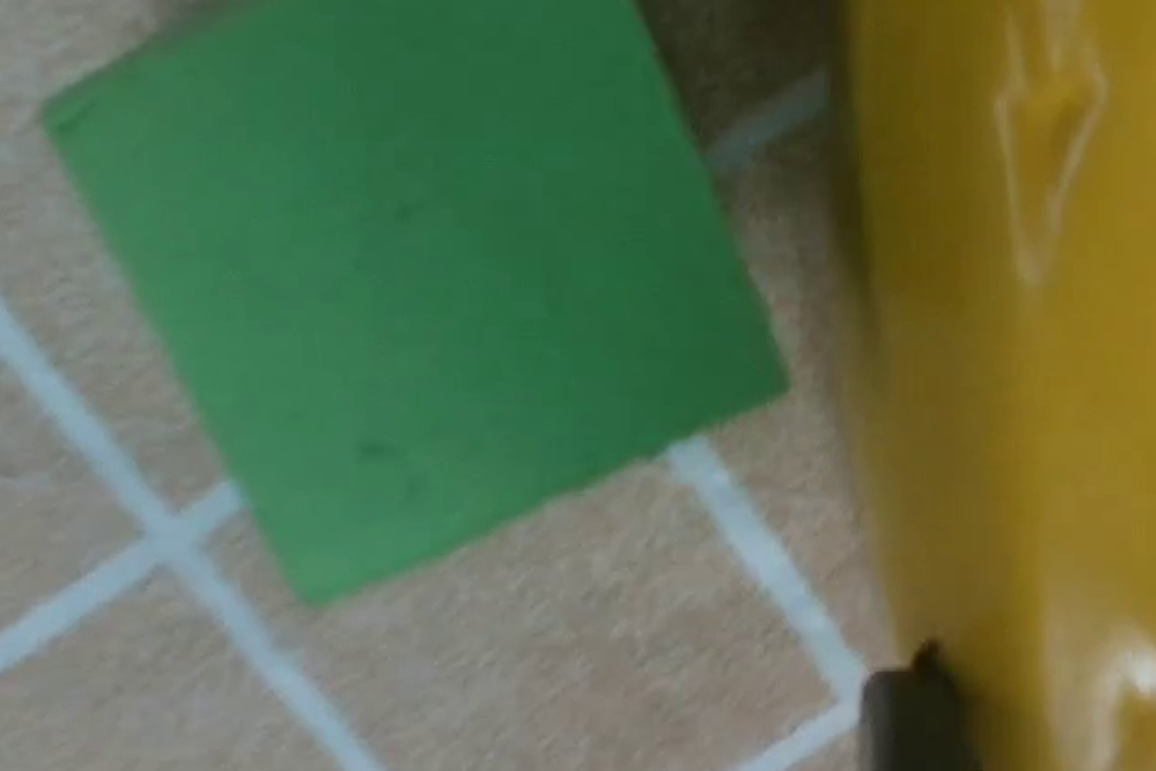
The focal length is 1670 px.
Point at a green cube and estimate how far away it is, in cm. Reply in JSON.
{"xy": [388, 165], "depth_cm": 10.6}
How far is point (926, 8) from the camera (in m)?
0.103
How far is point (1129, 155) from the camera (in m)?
0.098
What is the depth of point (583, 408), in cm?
11.1
